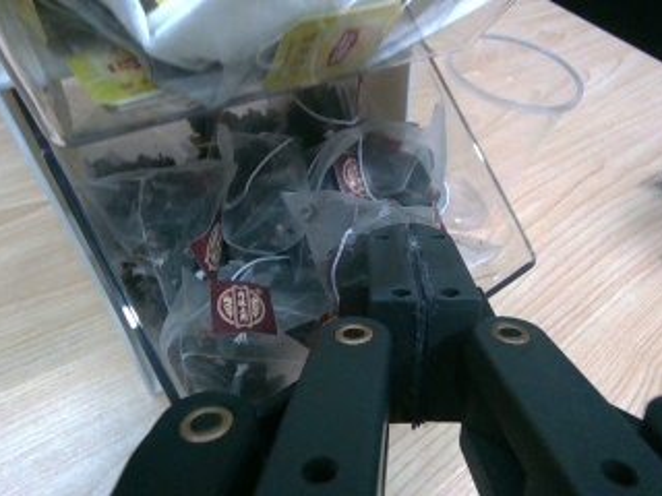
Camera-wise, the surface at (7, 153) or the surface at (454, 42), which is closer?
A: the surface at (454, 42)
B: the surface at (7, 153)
A
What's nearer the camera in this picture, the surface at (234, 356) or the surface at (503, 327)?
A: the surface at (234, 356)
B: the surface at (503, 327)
B
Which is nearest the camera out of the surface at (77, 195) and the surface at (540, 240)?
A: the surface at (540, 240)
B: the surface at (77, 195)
B
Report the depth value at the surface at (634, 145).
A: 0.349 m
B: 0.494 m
A
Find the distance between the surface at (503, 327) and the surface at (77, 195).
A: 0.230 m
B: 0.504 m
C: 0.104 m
C
